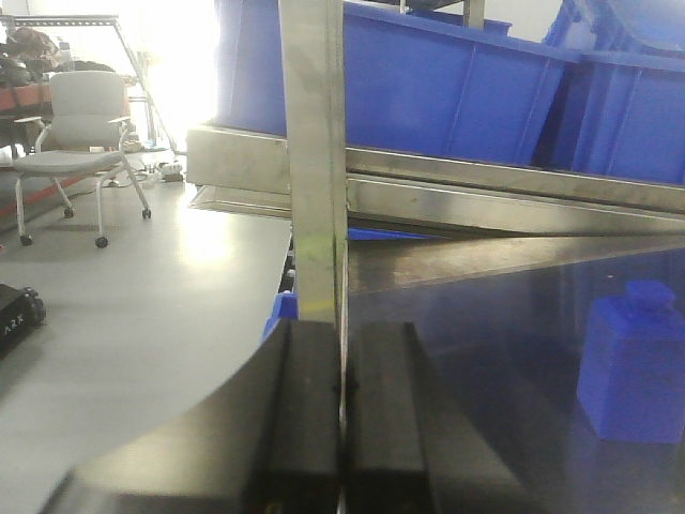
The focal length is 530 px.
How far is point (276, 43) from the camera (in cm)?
64.3
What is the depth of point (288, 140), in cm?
57.9
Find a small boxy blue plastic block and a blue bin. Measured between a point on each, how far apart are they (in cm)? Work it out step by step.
Small boxy blue plastic block: at (632, 382), depth: about 28.6 cm
Blue bin: at (622, 117), depth: about 66.6 cm
Difference in the image plane: about 30.4 cm
Depth difference = 66.6 - 28.6 = 38.0 cm
Straight-line distance = sqrt(difference in the image plane^2 + depth difference^2) = sqrt(30.4^2 + 38.0^2) = 48.7 cm
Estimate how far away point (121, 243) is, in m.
2.802
